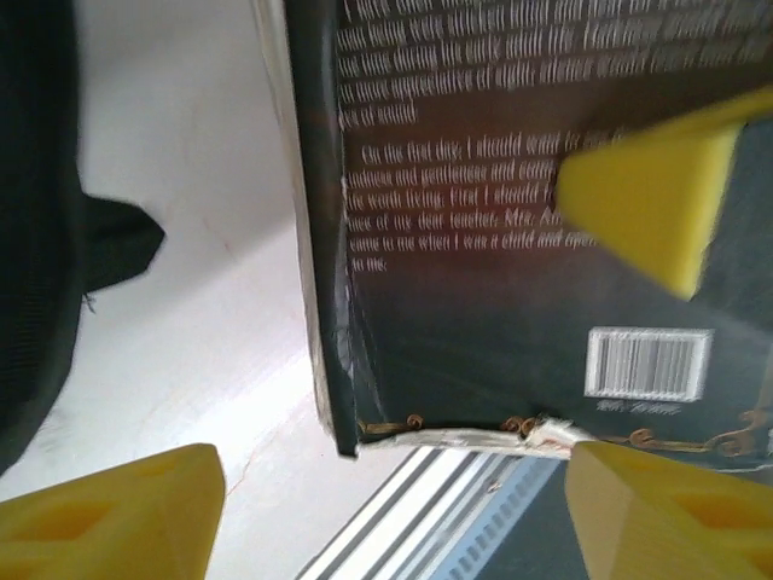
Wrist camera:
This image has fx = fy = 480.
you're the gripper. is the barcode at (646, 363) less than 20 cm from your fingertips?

yes

